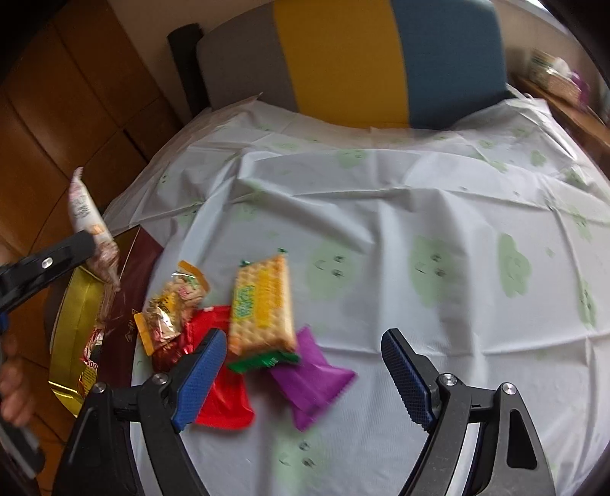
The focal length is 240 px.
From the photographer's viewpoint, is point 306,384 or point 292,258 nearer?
point 306,384

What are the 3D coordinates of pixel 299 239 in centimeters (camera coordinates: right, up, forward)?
(-0.4, 2.8, 23.7)

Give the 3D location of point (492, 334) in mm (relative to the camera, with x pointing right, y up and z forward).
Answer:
(154, -55, 140)

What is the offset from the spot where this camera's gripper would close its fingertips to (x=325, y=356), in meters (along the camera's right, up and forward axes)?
(0.016, -0.033, 0.044)

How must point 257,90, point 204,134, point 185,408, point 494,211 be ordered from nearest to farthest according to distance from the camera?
point 185,408
point 494,211
point 204,134
point 257,90

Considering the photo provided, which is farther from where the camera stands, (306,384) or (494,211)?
(494,211)

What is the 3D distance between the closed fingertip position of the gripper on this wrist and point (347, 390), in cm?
6.9

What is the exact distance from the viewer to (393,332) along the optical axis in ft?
0.337

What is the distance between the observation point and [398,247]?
0.668 ft

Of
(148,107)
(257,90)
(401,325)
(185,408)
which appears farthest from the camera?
(148,107)

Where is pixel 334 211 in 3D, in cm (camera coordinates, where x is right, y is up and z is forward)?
(3.3, 5.9, 24.2)

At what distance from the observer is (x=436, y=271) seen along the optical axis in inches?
7.15

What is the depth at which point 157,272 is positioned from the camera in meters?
0.257

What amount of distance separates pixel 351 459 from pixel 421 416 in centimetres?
11.0

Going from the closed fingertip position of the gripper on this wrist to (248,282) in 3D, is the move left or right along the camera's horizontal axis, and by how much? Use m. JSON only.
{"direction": "left", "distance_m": 0.047}

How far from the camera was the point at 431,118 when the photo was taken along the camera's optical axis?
56.5 cm

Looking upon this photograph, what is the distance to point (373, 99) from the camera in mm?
591

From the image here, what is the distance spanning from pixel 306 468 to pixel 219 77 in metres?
1.077

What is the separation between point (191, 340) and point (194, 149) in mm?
410

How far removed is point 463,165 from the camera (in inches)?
9.12

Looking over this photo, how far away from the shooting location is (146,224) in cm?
35.6

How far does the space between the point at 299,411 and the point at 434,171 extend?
0.935ft

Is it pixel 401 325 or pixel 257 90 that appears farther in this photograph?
pixel 257 90

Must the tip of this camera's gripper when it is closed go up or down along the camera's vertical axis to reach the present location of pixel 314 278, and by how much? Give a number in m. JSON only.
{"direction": "up", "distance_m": 0.026}

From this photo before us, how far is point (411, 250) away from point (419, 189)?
7.6cm

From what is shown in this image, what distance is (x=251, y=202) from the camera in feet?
0.923

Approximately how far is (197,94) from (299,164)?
924mm
